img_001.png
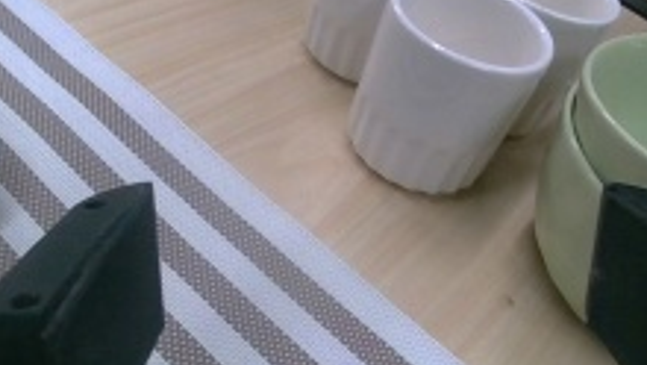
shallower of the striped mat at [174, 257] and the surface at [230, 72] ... The striped mat at [174, 257]
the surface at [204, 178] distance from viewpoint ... 241 mm
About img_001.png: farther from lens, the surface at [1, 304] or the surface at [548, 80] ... The surface at [548, 80]
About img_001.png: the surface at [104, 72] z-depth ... 267 mm
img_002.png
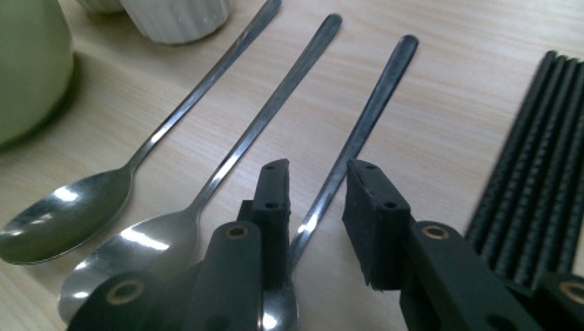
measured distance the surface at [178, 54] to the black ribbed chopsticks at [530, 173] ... 186 mm
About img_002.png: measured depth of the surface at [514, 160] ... 123 mm
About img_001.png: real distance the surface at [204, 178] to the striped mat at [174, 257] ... 39 mm
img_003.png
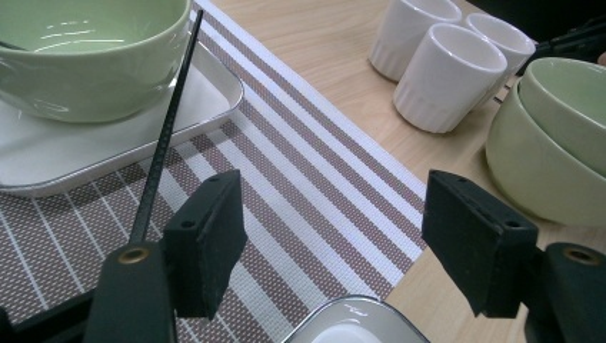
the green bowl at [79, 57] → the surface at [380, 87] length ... 236 mm
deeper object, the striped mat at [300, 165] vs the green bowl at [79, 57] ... The striped mat
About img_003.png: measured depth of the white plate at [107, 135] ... 186 mm
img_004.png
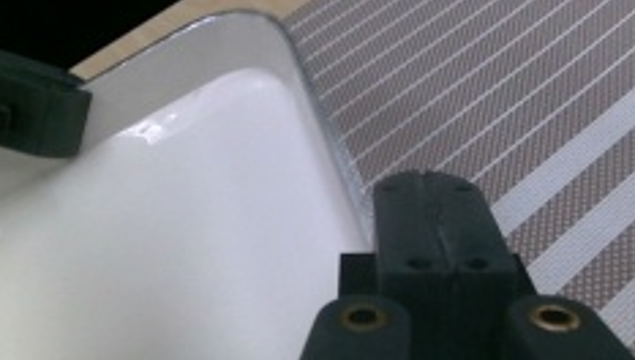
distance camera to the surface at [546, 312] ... 70 mm
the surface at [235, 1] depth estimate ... 311 mm
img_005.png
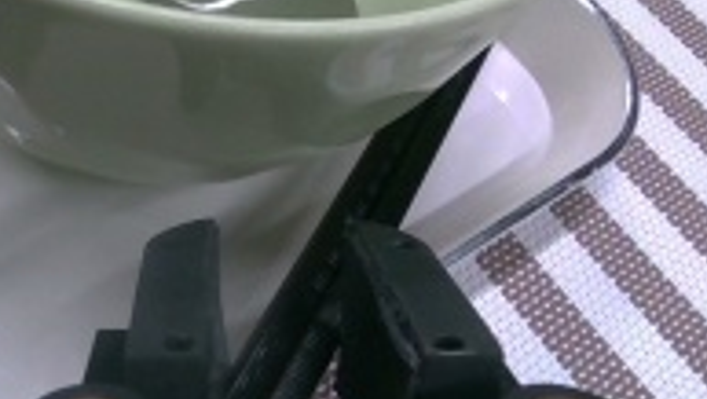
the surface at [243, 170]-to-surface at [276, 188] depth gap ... 52 mm
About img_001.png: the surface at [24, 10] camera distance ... 283 mm
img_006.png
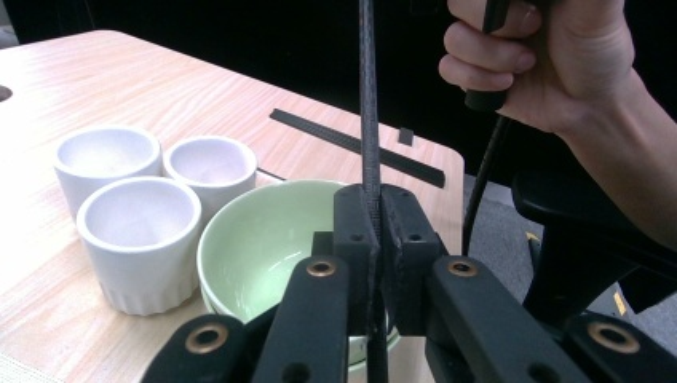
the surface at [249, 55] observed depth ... 1184 mm
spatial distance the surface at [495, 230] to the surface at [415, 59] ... 876 mm
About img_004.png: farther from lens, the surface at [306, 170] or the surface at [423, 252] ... The surface at [306, 170]
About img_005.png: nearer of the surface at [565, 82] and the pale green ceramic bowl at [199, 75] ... The pale green ceramic bowl at [199, 75]
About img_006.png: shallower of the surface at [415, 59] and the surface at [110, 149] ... The surface at [110, 149]
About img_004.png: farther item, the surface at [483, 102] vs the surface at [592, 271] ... The surface at [483, 102]
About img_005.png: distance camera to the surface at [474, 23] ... 92 mm
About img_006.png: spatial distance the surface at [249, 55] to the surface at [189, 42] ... 250 mm
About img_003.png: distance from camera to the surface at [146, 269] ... 61 mm
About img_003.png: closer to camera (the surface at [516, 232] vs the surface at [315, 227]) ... The surface at [516, 232]
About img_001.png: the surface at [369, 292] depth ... 223 mm
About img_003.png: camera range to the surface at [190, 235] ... 65 mm
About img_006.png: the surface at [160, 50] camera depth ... 537 mm
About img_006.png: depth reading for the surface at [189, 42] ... 1239 mm
